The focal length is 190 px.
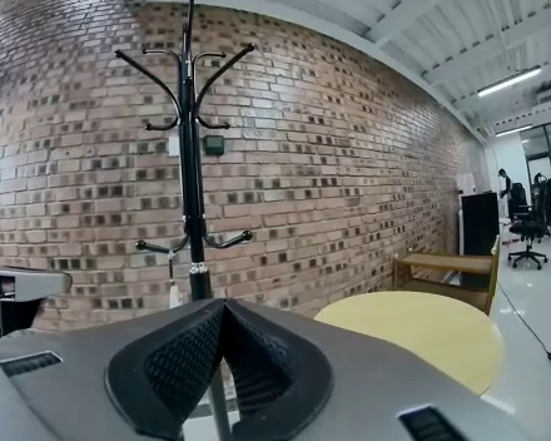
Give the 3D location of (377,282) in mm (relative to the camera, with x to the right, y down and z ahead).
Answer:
(745, 444, 1347)

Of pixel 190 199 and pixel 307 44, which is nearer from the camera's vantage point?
pixel 190 199

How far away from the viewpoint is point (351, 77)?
4.223 ft

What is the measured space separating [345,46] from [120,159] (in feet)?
6.36

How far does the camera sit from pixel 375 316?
673 mm

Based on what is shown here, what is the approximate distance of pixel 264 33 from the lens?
3.085 ft

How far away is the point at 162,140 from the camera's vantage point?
0.69 m

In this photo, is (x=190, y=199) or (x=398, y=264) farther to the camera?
(x=398, y=264)

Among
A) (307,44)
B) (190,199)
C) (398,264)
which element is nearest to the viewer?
(190,199)

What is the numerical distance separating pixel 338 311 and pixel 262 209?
54.2 cm

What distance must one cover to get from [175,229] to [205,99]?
648 millimetres

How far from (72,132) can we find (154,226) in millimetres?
603

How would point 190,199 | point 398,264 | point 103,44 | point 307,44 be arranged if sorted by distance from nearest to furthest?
point 190,199, point 103,44, point 307,44, point 398,264

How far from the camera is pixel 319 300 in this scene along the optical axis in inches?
43.03

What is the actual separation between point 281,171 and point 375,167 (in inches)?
31.25

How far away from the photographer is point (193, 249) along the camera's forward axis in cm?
42.2

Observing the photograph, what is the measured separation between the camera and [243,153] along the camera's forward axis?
0.87 metres

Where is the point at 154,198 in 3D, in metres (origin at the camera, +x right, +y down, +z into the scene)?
(-0.497, -0.087, 0.680)

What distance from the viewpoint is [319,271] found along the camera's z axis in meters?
1.08

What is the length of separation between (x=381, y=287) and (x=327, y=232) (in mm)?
711

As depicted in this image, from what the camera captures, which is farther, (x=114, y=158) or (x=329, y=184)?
(x=329, y=184)

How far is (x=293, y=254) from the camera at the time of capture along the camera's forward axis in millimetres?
999

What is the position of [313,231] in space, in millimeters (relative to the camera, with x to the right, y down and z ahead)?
(207, 58, 1057)
